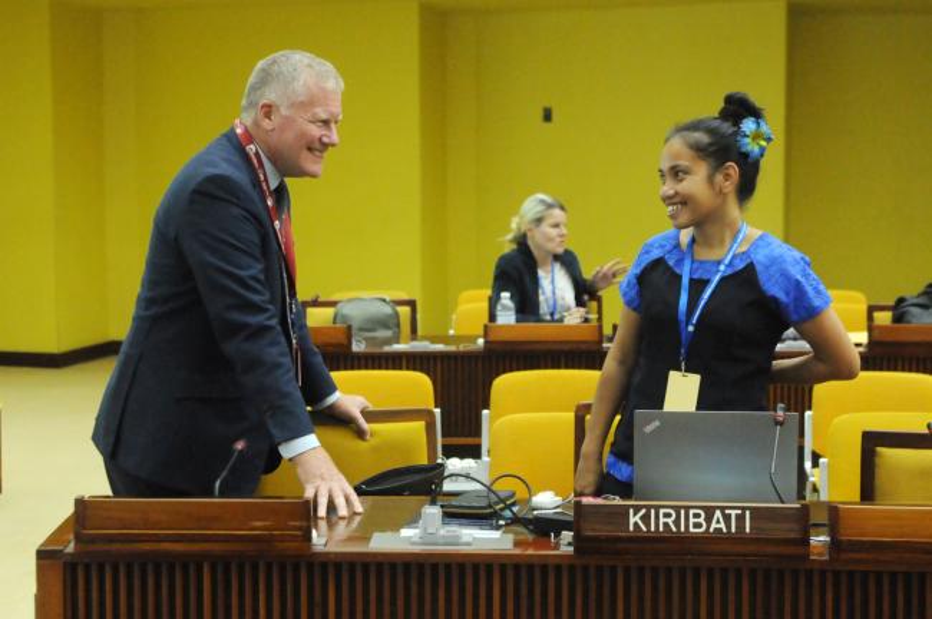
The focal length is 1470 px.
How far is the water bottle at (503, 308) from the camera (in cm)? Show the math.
Opposite edges: (505, 291), (505, 324)
True span ≈ 16.2 cm
Span in the image = 324 - 291 = 33 px
Distance from the camera = focal length × true span / span in the image = 1470 × 16.2 / 33 = 721.6 cm
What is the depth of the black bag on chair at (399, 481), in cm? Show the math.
Opposite edges: (354, 486), (442, 477)
True span ≈ 19.1 cm
Span in the image = √((442 - 354)² + (486 - 477)²) = 88 px
Distance from the camera = focal length × true span / span in the image = 1470 × 19.1 / 88 = 319.1 cm
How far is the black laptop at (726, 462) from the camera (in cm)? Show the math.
Opposite edges: (633, 456), (799, 457)
True span ≈ 30.5 cm
Span in the image = √((799 - 633)² + (457 - 456)²) = 166 px
Distance from the camera = focal length × true span / span in the image = 1470 × 30.5 / 166 = 270.1 cm
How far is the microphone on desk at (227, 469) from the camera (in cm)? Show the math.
Opposite edges: (243, 439), (213, 496)
True span ≈ 11.6 cm
Span in the image = √((243 - 213)² + (496 - 439)²) = 64 px
Distance from the camera = focal length × true span / span in the image = 1470 × 11.6 / 64 = 266.4 cm
